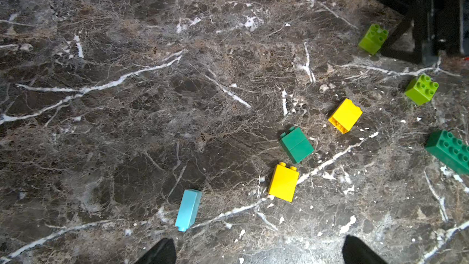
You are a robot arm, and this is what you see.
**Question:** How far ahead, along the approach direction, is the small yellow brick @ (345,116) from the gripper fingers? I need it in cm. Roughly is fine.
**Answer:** 19

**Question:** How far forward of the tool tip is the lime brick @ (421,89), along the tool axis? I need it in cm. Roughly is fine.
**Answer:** 23

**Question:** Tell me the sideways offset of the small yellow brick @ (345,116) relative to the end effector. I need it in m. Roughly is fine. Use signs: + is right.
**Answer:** +0.13

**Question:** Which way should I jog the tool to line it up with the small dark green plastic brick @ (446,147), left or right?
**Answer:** right

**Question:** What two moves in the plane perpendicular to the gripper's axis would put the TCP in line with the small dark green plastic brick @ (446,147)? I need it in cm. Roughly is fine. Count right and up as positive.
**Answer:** (+28, -4)

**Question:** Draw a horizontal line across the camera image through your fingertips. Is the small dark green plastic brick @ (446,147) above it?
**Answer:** Yep.

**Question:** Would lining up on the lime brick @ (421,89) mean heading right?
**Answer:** Yep.

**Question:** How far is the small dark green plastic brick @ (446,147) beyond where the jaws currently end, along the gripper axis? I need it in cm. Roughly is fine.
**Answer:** 17

